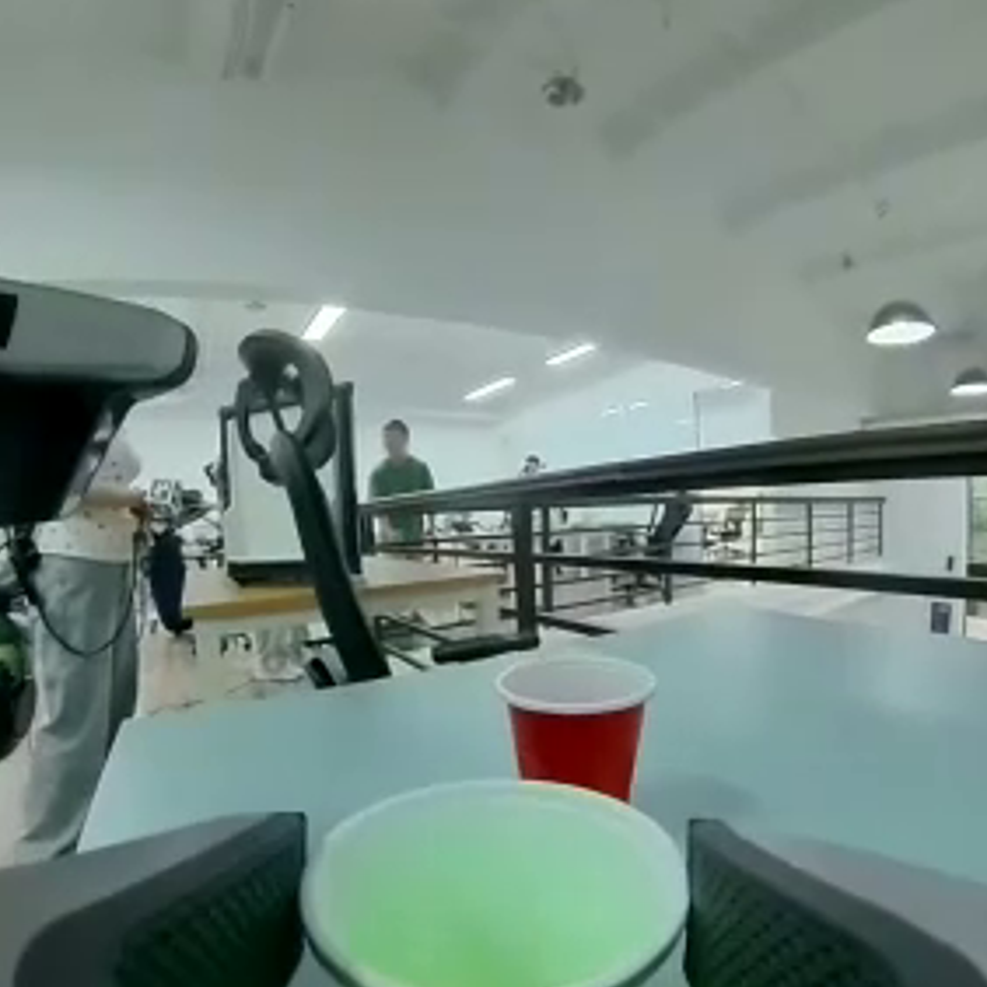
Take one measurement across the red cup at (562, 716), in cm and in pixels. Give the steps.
True size ≈ 6.1 cm
Endpoints: (504, 705), (641, 733)
Size in pixels = sqrt((641 - 504)^2 + (733 - 705)^2) = 140 px
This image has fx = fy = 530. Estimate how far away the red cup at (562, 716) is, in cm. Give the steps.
Distance = focal length * true size / size in pixels = 530 * 6.1 / 140 = 23.1 cm
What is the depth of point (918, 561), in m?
5.896
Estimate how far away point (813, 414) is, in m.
5.277
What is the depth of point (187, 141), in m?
2.098
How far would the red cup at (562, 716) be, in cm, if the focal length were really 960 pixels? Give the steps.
Distance = focal length * true size / size in pixels = 960 * 6.1 / 140 = 41.8 cm
